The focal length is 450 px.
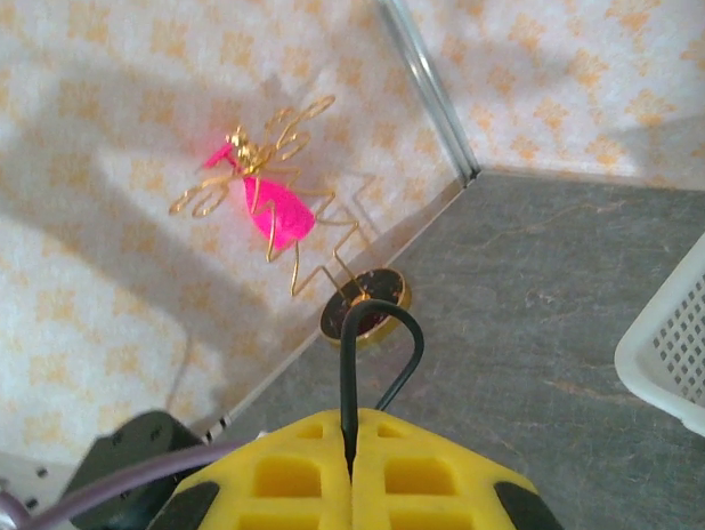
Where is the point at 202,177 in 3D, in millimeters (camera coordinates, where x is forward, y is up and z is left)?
(670, 131, 225)

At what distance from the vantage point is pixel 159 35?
1.955ft

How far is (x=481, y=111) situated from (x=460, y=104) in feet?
0.158

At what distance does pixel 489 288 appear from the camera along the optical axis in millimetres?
604

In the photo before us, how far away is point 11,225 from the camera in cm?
57.0

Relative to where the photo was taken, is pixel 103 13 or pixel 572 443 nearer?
pixel 572 443

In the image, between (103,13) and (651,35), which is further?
(103,13)

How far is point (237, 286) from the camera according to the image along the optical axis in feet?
2.428

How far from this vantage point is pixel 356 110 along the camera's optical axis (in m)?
0.762

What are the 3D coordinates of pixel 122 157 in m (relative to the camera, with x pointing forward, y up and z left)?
(0.612, 0.148, 0.317)

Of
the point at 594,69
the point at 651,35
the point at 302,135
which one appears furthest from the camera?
the point at 302,135

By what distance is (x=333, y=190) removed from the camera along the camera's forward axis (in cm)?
78.0

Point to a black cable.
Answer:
[347, 360]

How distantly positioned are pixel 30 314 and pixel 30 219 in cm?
13.1

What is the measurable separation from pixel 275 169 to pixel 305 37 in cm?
21.0

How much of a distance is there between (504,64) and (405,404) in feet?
1.675

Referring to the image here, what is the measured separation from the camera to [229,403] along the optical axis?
78.5 centimetres

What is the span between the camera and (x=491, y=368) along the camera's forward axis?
510 mm
